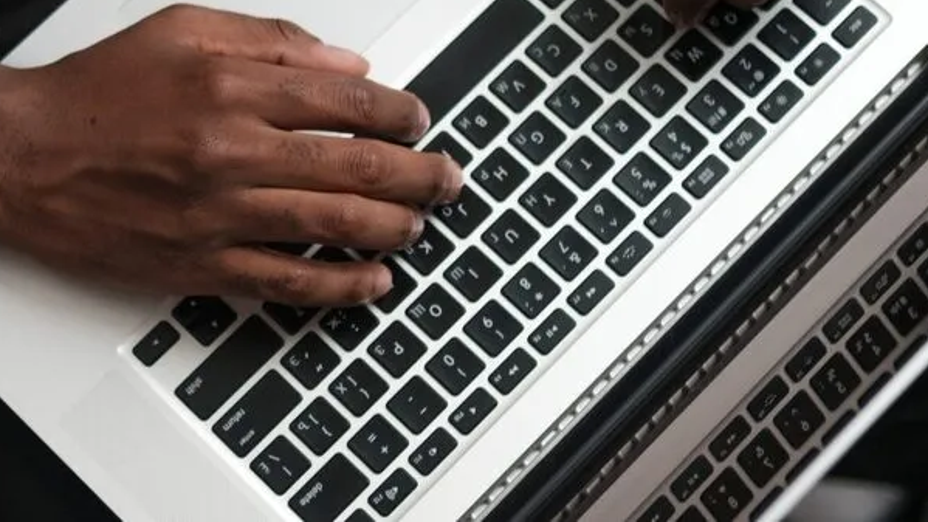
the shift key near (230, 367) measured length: 43 mm.
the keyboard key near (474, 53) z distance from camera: 844 mm.
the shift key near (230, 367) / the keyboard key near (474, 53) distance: 150 mm.
